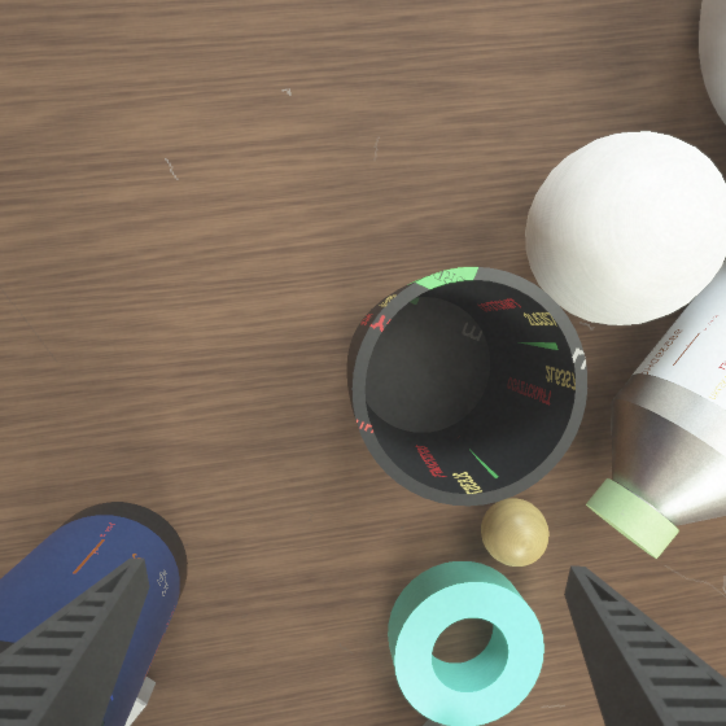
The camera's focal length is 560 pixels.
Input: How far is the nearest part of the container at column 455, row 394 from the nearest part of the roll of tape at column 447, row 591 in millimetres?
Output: 54
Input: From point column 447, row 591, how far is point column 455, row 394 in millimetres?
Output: 78
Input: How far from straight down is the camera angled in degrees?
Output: 8
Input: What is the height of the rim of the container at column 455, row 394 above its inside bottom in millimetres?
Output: 67
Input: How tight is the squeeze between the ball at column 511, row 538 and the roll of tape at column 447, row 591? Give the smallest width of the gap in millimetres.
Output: 8
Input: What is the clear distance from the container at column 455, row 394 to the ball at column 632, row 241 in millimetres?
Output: 16
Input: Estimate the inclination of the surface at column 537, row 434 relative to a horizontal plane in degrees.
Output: 88
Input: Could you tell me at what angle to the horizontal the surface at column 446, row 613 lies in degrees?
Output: 0
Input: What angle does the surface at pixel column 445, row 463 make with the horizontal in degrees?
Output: 87
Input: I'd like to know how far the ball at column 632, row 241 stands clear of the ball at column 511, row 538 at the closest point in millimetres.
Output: 76
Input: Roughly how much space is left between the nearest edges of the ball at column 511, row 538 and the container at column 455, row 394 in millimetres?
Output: 31
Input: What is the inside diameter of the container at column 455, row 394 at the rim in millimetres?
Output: 62
